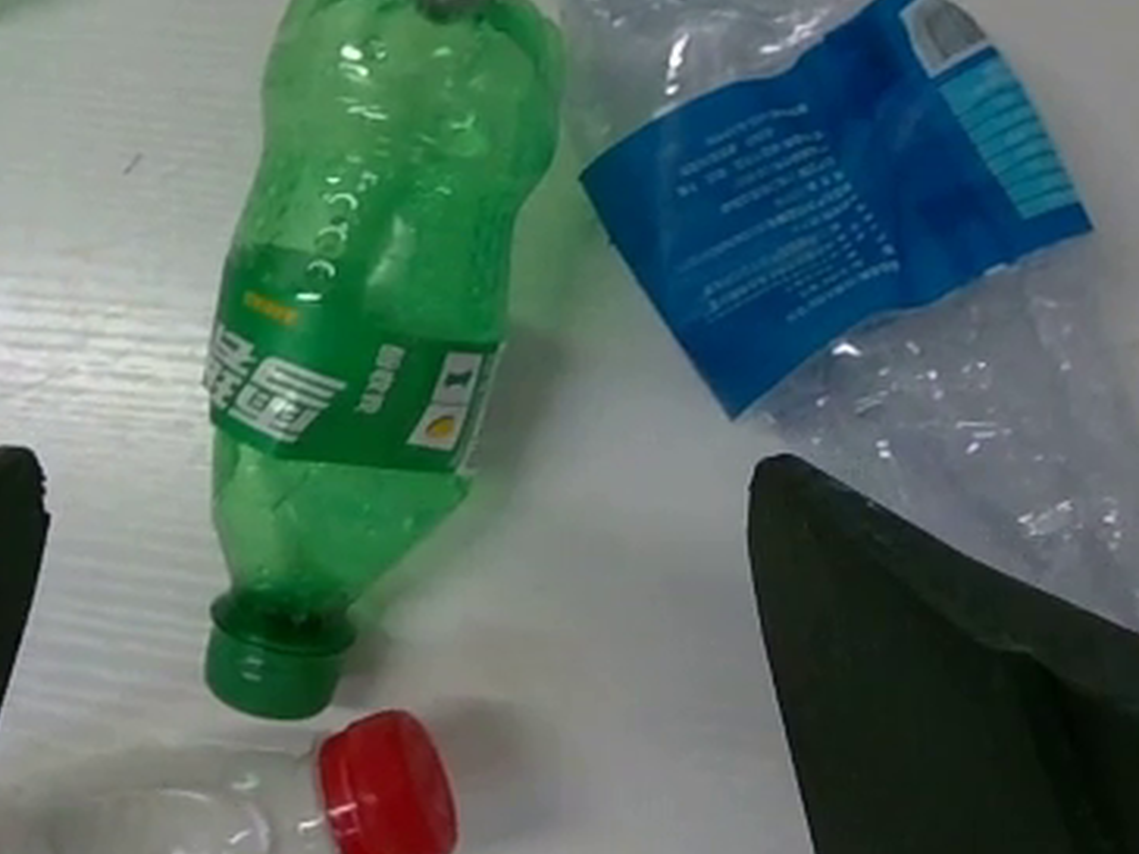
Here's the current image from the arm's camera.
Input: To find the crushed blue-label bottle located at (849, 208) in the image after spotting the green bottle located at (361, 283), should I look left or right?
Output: Right
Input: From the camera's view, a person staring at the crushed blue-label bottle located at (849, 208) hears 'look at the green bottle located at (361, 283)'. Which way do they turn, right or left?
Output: Left
